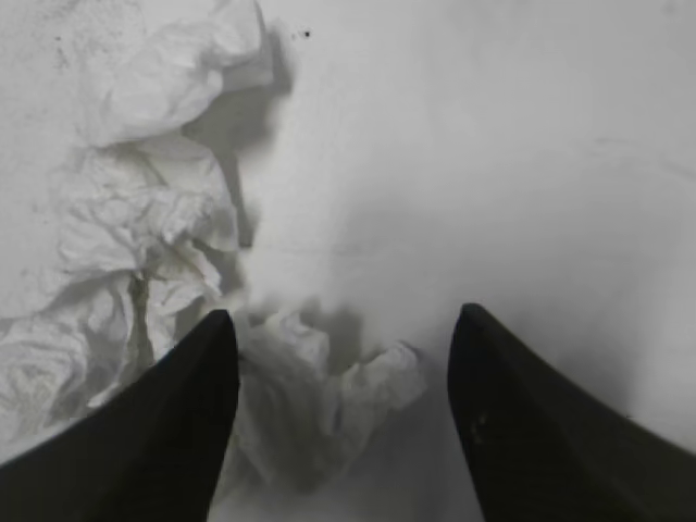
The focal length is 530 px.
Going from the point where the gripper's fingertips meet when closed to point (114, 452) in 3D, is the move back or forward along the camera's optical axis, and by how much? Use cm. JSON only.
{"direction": "back", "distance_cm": 5.3}

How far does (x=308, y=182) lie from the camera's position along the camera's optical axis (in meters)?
0.149

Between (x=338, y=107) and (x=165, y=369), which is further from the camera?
(x=338, y=107)

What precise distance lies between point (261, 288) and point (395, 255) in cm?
3.8

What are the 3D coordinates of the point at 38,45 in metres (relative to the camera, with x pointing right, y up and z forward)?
(-0.083, 0.052, 0.143)

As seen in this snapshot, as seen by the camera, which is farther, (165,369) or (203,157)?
(203,157)

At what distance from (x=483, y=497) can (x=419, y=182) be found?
0.081 metres

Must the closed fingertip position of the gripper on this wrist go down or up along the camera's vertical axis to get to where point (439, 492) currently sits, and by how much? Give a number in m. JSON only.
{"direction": "down", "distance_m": 0.044}

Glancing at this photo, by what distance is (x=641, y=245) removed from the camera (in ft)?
0.482

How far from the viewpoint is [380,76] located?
146 millimetres

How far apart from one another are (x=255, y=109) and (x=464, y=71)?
0.191ft

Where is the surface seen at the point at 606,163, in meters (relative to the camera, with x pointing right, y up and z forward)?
(0.070, 0.021, 0.147)

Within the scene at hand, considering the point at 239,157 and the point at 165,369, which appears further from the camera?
the point at 239,157

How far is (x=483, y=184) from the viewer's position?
149 mm

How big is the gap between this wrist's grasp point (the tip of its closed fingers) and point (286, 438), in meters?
0.029

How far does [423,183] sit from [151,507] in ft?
0.343

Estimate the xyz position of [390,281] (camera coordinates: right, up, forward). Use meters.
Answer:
(0.011, -0.011, 0.148)

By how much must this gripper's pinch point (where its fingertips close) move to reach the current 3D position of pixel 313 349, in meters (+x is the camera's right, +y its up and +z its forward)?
(-0.008, -0.001, 0.009)

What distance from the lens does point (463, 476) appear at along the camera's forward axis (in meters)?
0.148

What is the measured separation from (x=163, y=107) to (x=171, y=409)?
0.214 ft

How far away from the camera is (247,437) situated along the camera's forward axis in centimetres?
12.8

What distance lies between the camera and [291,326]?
0.132 m

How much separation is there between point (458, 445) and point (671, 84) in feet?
0.369

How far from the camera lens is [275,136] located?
14.8 centimetres

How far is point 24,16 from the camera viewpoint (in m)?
0.143
